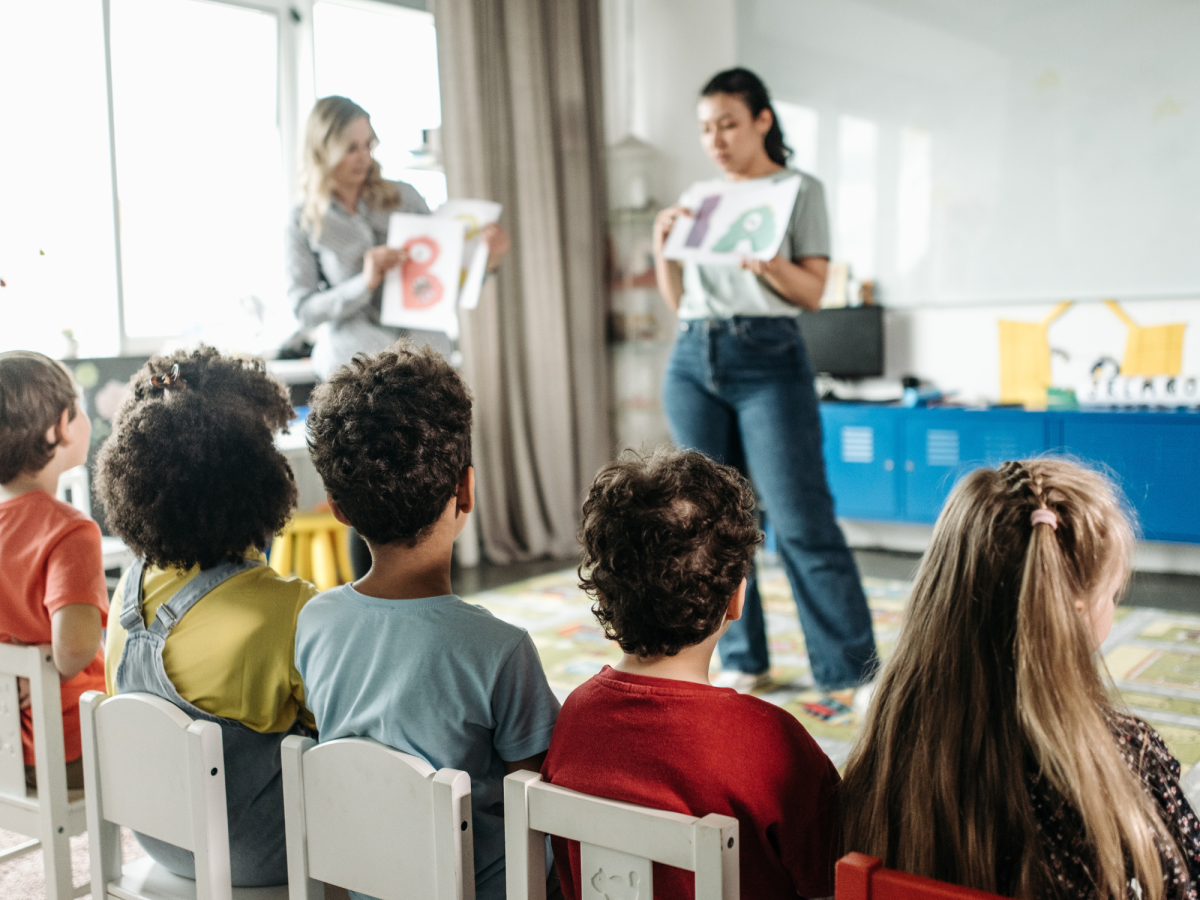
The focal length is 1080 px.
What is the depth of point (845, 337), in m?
4.379
